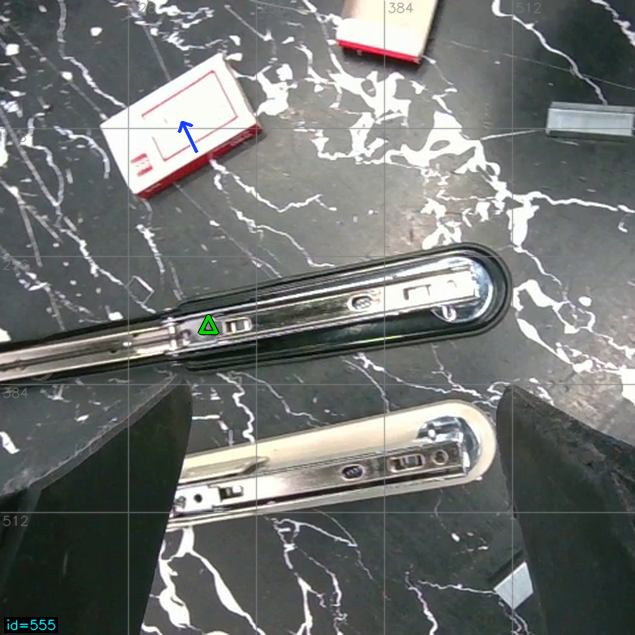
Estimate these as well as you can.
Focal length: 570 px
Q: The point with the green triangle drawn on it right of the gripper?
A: no
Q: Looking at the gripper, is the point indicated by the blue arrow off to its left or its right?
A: left
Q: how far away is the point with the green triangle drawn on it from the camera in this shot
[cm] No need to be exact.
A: 25 cm
